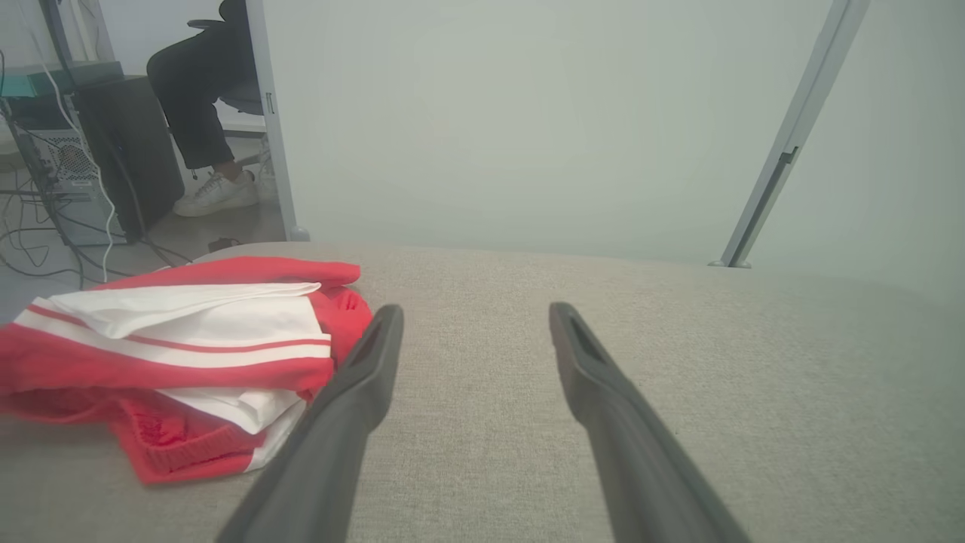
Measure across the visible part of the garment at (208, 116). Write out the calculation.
Actual size ~ 41.7 cm
Opposite edges: (195, 35), (217, 163)
Size in pixels = sqrt((217 - 195)**2 + (163 - 35)**2) = 130 px
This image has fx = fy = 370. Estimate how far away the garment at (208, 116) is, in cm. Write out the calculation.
Distance from the camera = focal length * actual size / size in pixels = 370 * 41.7 / 130 = 118.7 cm
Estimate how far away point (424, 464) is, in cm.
23.0
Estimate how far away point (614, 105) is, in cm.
67.9
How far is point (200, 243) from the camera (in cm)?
126.8
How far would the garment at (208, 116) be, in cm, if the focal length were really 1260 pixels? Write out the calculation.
Distance from the camera = focal length * actual size / size in pixels = 1260 * 41.7 / 130 = 404.2 cm
